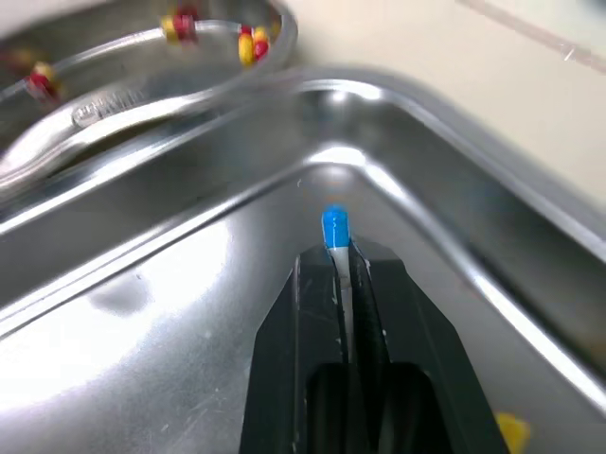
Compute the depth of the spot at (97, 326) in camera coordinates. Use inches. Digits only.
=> 4.6
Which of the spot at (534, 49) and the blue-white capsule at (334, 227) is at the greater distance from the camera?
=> spot at (534, 49)
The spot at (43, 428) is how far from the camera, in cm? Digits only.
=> 10.1
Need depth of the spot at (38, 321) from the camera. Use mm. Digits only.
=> 120
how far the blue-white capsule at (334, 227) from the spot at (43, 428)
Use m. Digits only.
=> 0.098
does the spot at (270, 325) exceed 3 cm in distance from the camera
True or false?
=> true
